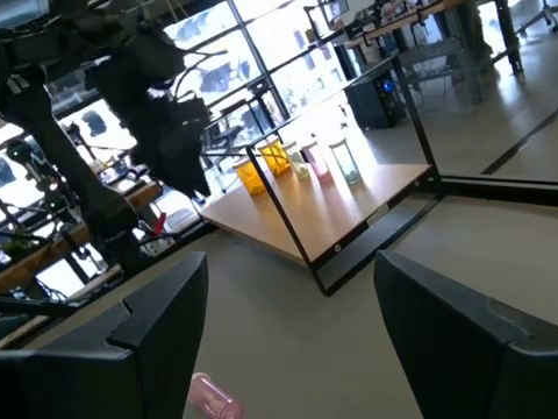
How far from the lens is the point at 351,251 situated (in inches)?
17.83

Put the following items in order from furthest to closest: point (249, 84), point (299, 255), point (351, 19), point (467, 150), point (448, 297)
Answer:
point (249, 84)
point (351, 19)
point (467, 150)
point (299, 255)
point (448, 297)

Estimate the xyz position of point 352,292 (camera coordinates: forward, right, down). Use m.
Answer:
(0.395, 0.076, 0.086)

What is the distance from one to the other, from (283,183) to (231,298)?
0.818 ft

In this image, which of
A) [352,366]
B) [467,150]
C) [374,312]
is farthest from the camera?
[467,150]

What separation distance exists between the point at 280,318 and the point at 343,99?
10.401 ft

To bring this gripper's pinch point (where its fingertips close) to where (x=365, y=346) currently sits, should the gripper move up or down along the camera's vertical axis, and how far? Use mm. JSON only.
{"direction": "down", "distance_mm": 98}

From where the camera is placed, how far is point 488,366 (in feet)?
0.212

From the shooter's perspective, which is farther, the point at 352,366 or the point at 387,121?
the point at 387,121

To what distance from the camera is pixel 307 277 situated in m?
0.461

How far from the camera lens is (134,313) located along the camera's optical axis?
0.222ft

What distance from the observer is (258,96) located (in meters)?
3.383

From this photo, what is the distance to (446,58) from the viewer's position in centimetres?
318.8

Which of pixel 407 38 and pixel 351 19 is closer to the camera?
pixel 351 19

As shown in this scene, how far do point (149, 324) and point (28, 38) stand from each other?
0.609m

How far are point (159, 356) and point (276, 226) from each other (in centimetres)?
47.7

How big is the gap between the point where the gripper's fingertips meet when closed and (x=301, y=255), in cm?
31.1

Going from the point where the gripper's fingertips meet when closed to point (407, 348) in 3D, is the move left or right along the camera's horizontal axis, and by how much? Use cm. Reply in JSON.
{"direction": "right", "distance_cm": 2.4}

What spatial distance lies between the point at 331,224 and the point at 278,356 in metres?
0.164

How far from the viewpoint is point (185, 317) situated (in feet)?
0.262

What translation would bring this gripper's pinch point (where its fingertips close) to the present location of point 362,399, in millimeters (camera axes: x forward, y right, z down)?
(171, 54, 122)

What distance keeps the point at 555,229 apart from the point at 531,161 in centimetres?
190.7

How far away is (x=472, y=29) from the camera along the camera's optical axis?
296.5 cm

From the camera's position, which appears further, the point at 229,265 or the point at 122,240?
the point at 122,240

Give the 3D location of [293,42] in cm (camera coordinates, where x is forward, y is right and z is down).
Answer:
(329.6, 12.5, -145.3)

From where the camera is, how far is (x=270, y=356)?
1.206ft

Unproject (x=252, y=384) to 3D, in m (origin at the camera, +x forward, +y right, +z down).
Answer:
(0.345, -0.024, 0.160)
